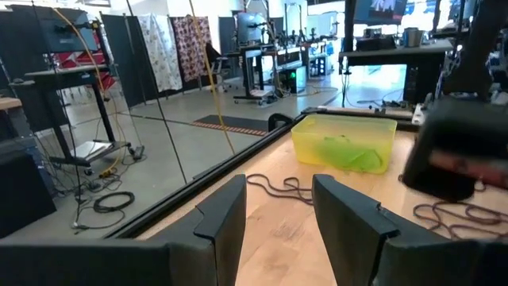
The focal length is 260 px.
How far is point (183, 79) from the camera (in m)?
5.37
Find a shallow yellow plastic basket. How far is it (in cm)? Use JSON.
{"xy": [343, 142], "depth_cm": 46.2}
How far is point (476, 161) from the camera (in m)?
0.13
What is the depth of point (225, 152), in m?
2.70
